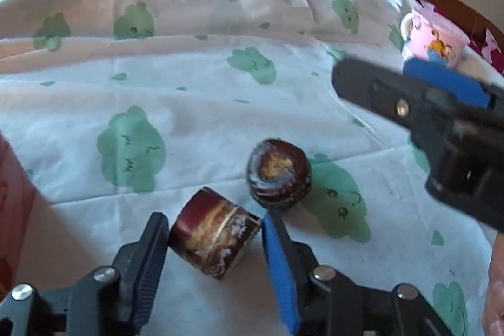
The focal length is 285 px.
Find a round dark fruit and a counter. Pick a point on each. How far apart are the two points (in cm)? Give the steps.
Round dark fruit: at (279, 174), depth ≈ 14.5 cm
Counter: at (139, 81), depth ≈ 22.7 cm
Gap across the image ≈ 11.8 cm
Depth gap = 22.7 - 14.5 = 8.2 cm
Straight-line distance = √(gap across the image² + depth gap²) = √(11.8² + 8.2²) = 14.4 cm
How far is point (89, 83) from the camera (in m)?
0.216
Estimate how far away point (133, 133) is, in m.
0.184
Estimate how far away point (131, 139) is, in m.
0.180
